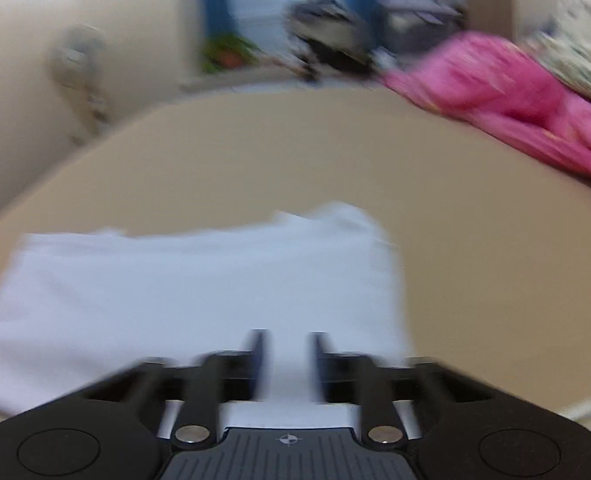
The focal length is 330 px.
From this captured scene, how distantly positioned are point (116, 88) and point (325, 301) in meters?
2.41

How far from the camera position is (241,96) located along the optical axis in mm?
1386

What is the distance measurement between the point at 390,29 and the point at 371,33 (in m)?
0.30

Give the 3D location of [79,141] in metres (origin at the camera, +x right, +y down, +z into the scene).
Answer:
(-1.558, -0.749, 1.970)

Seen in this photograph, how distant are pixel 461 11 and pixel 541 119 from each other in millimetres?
1523

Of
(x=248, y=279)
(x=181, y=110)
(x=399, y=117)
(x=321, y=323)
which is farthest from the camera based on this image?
(x=181, y=110)

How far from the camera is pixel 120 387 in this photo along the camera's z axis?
73 mm

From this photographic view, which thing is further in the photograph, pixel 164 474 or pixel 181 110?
pixel 181 110

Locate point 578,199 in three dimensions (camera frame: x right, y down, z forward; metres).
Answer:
(0.591, -0.100, 0.504)

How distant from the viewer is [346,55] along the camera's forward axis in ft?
6.31

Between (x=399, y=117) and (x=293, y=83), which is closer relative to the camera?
(x=399, y=117)

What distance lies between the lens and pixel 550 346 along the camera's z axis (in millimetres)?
239

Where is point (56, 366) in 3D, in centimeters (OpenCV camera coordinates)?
(-23.2, 11.7, 24.2)

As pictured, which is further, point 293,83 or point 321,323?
point 293,83

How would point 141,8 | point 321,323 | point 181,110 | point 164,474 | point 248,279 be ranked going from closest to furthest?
point 164,474
point 321,323
point 248,279
point 181,110
point 141,8

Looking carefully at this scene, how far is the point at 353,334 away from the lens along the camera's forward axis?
0.27 m

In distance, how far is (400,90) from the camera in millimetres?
1337

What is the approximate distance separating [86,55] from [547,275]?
240.2cm

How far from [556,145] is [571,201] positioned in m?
0.23

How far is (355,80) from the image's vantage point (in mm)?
1941

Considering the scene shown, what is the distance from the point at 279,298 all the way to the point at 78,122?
2442mm

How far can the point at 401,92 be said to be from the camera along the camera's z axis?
1.30 metres

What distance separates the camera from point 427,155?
0.66m
